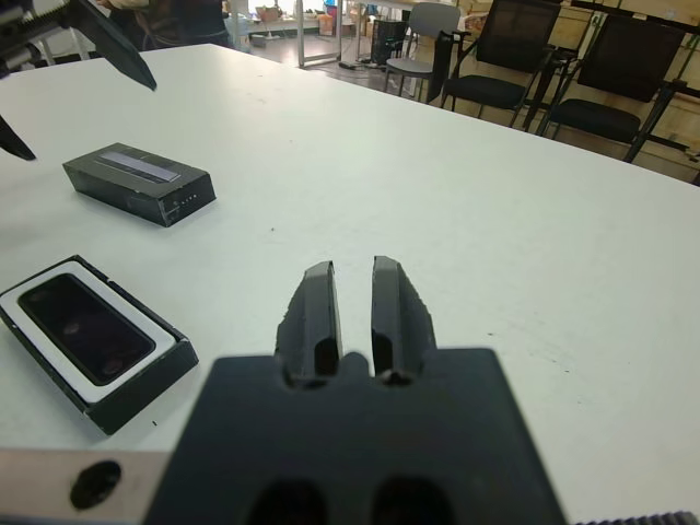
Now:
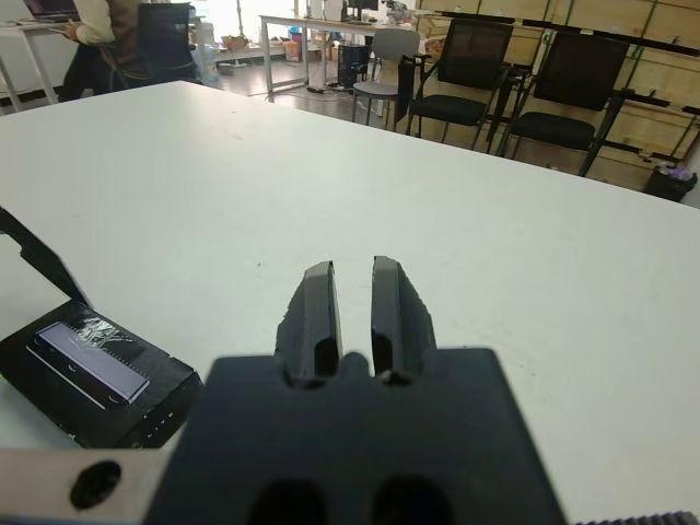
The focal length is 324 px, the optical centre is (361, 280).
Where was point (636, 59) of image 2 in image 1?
[690, 49]
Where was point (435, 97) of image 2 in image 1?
[472, 78]
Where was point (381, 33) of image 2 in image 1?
[419, 7]
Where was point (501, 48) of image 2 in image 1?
[546, 29]
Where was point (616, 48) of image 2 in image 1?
[670, 36]
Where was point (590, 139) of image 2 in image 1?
[634, 132]
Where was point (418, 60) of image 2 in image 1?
[456, 37]
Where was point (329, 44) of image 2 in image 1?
[365, 19]
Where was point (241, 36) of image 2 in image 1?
[275, 7]
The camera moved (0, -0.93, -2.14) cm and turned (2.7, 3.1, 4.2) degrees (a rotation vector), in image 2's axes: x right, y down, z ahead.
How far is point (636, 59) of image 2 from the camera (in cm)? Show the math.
In image 1: (690, 49)
Lens distortion: too large to triangulate
Estimated depth ~ 190.1 cm
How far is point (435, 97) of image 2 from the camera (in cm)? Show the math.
In image 1: (472, 78)
Lens distortion: small
With the camera's turn undone = (472, 78) rotated by (-2.7, -3.1, -4.2) degrees = (436, 95)
Shift in y = 95 - 97 = -2 px, too small to triangulate
Estimated depth ~ 227.5 cm
